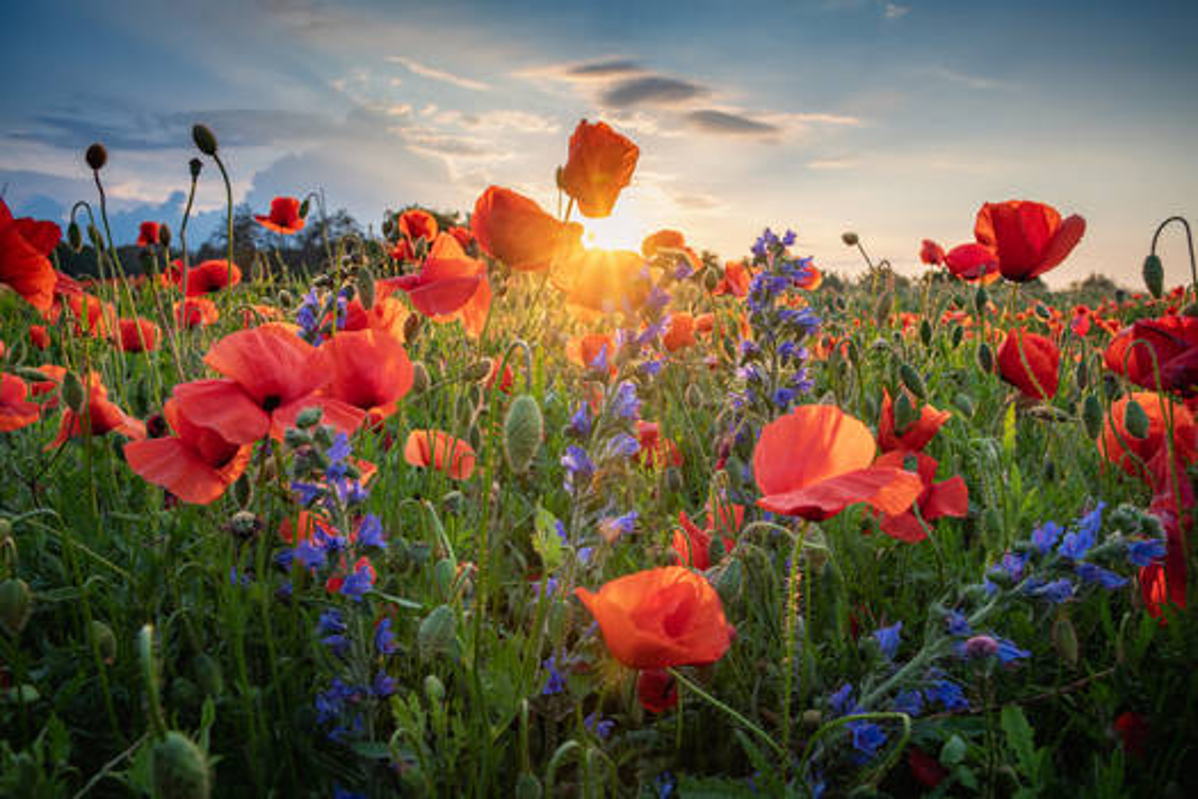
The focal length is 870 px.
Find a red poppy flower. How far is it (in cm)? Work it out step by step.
Location: (824, 466)
Endpoints: (754, 450), (920, 491)
Size in the image = sqrt((920 - 754)**2 + (491 - 450)**2) = 171 px
Real size ~ 5.5 cm
Distance = focal length * real size / size in the image = 870 * 5.5 / 171 = 28.0 cm
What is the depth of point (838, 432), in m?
0.28
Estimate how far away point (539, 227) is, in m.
0.36
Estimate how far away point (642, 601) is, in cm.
24.8
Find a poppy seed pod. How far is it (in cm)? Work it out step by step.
Location: (523, 432)
Endpoints: (519, 473), (525, 396)
Size in the image = sqrt((525 - 519)**2 + (473 - 396)**2) = 77 px
Real size ~ 2.6 cm
Distance = focal length * real size / size in the image = 870 * 2.6 / 77 = 29.4 cm
